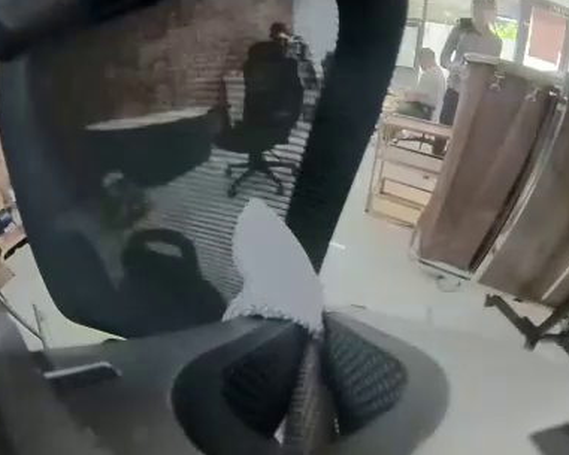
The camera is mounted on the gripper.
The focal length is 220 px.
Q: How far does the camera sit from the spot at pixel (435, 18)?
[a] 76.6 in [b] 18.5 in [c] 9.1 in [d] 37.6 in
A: [a] 76.6 in
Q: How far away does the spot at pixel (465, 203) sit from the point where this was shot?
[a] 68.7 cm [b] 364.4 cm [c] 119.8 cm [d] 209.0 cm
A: [a] 68.7 cm
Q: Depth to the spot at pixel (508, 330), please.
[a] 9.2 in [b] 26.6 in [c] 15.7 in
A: [b] 26.6 in
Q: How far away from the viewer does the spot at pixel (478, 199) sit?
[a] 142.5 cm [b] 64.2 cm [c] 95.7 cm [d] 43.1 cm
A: [b] 64.2 cm
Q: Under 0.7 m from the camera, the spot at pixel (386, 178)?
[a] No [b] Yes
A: [a] No
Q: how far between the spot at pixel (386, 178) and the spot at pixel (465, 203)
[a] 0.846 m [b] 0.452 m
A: [a] 0.846 m
